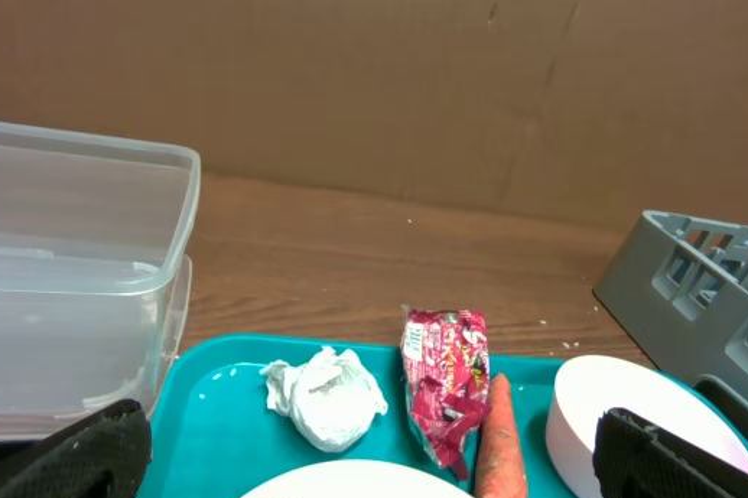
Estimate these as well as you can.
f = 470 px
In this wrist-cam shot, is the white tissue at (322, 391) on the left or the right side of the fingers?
left
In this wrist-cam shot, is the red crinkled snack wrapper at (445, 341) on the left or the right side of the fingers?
right
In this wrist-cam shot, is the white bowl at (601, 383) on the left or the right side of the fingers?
right
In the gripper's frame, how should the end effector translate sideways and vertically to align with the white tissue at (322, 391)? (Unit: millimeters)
left: 30 millimeters / down: 123 millimeters
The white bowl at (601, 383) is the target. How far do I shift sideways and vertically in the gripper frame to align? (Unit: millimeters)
right: 166 millimeters / down: 156 millimeters
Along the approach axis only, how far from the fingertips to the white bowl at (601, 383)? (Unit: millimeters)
195 millimeters
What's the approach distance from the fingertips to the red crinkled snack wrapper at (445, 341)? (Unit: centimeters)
21.4 centimeters
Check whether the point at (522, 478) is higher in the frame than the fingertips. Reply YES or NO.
NO
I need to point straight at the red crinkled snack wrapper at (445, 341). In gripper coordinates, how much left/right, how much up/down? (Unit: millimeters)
right: 54 millimeters / down: 133 millimeters
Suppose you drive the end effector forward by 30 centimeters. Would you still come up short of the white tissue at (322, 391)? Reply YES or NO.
NO
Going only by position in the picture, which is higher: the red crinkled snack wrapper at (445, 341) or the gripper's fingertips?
the red crinkled snack wrapper at (445, 341)
